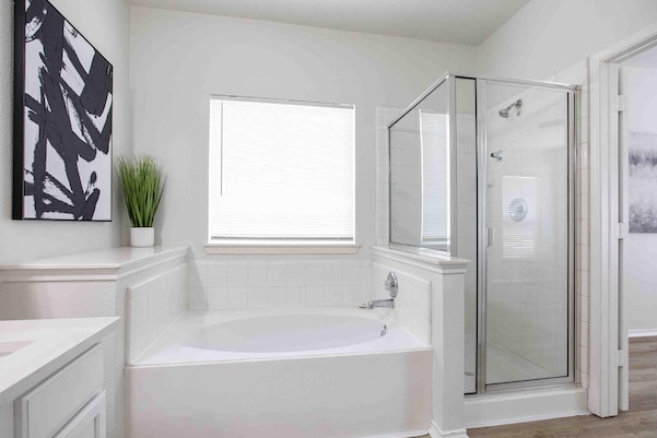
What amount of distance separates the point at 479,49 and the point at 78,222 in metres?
3.24

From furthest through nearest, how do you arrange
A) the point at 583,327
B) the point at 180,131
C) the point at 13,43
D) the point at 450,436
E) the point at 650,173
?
the point at 650,173 → the point at 180,131 → the point at 583,327 → the point at 450,436 → the point at 13,43

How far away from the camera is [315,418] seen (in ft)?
5.35

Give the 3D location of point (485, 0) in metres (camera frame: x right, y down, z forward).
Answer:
(1.10, -1.52, 2.37)

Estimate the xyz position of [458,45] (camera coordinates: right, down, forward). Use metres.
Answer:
(1.13, -1.51, 2.95)

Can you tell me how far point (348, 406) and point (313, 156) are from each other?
1.78 meters

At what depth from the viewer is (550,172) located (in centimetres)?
210

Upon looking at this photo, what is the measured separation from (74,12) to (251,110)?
1134 millimetres

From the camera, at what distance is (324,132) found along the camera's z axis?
8.93 feet

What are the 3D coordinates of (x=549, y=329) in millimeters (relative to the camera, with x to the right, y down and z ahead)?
(1394, 697, 2115)

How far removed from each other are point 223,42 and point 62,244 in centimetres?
179

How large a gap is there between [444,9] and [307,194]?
168 centimetres

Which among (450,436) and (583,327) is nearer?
(450,436)

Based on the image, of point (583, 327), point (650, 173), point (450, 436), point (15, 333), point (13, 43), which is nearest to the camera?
point (15, 333)

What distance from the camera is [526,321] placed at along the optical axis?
218 cm

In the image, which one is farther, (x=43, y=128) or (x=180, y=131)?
(x=180, y=131)

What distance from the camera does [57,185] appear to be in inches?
63.0

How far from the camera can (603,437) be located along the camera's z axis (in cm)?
168

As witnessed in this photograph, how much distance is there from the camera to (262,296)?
101 inches

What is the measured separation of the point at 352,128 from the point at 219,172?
1.10m

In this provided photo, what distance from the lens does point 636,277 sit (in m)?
3.24

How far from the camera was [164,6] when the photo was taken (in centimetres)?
247

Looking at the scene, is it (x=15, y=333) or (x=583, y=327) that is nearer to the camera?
(x=15, y=333)
